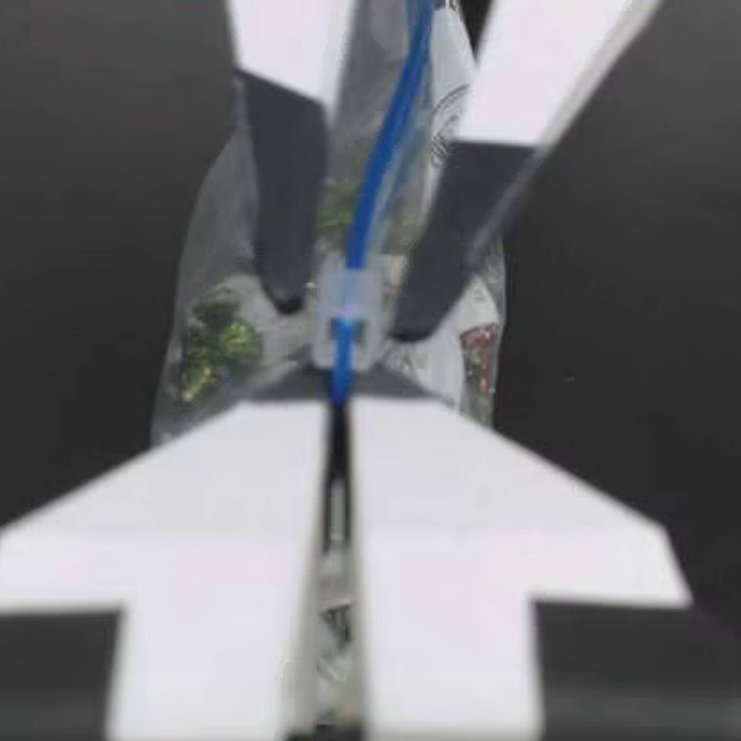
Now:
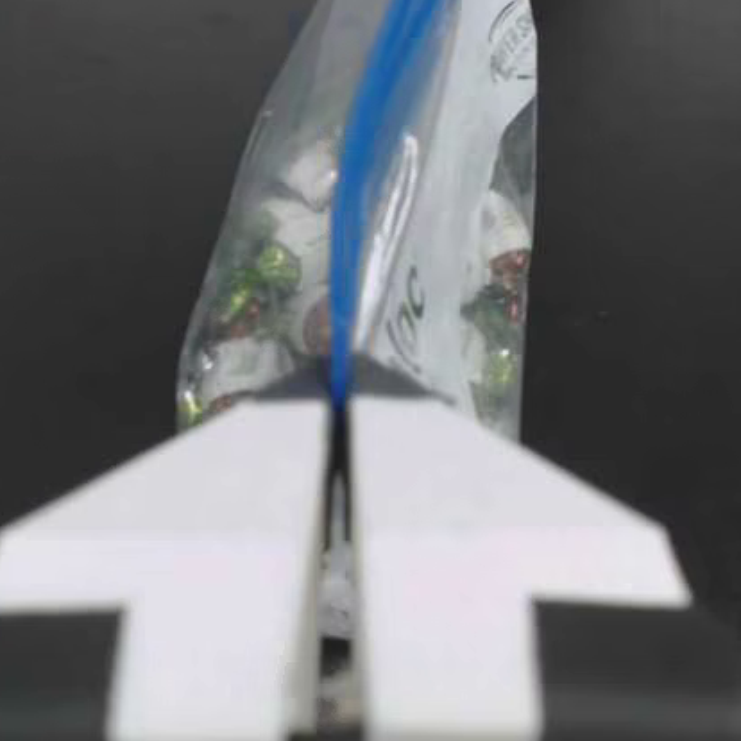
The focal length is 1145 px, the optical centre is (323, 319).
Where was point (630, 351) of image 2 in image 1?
[600, 419]
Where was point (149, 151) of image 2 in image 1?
[118, 220]
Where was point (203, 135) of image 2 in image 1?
[172, 203]
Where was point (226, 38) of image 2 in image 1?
[196, 105]
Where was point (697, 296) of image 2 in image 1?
[665, 362]
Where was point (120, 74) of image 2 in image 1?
[90, 142]
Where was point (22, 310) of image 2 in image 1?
out of view
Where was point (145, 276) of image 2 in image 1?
[114, 348]
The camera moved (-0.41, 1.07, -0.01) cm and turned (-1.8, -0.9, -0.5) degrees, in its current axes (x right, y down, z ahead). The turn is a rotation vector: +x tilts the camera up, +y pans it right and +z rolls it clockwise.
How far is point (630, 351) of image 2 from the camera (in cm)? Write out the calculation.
Match in image 1: (600, 419)
Lens distortion: small
Without the rotation = (600, 419) rotated by (1.8, 0.9, 0.5) degrees = (618, 386)
Shift in y = 386 - 351 = 35 px
Pixels from centre = 386 - 319 = 67 px
Depth = (focal length × move down - pixels from centre × move ahead) / shift = (1145 × 1.07 - 67 × (-0.01)) / 35 = (1225.15 - (-0.67)) / 35 = 1225.82 / 35 = 35.0 cm
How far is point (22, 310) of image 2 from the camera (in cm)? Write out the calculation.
Match in image 1: out of view, so can't triangulate
Depth by eye ≈ 33.7 cm
